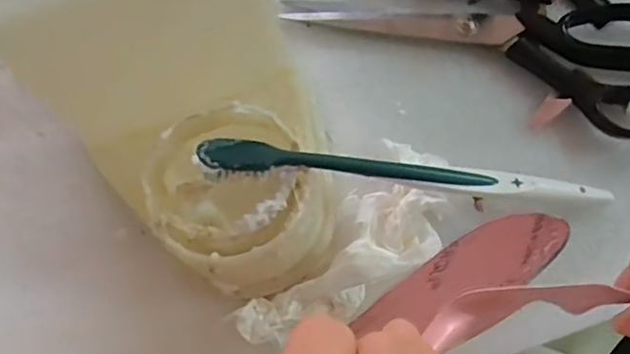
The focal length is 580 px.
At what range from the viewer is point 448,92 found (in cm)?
30.1

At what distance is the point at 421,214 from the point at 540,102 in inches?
3.51

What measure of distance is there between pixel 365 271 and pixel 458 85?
0.12 meters

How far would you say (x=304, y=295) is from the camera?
10.41 inches

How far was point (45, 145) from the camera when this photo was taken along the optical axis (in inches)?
12.66

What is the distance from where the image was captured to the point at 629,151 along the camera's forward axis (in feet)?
0.90

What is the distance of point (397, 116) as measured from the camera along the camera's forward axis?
0.992ft

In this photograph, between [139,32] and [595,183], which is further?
[595,183]

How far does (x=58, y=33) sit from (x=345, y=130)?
13.0 centimetres

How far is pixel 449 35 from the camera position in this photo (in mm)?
312

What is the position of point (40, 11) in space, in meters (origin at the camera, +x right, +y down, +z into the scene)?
(-0.090, -0.055, 0.223)

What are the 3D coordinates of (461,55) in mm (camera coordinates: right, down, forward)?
(79, -65, 308)

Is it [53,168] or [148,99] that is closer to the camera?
[148,99]

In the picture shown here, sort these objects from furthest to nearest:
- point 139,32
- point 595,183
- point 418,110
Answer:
point 418,110, point 595,183, point 139,32

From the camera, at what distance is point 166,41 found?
0.25m

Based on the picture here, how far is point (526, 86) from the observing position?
29.7 cm

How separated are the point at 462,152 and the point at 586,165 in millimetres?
63

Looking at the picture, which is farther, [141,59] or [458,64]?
[458,64]

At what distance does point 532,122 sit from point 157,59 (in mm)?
178

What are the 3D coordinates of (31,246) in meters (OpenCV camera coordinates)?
(-0.131, 0.034, 0.299)

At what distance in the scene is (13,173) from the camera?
317 mm

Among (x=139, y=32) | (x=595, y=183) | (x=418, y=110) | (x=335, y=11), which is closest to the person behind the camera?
(x=139, y=32)
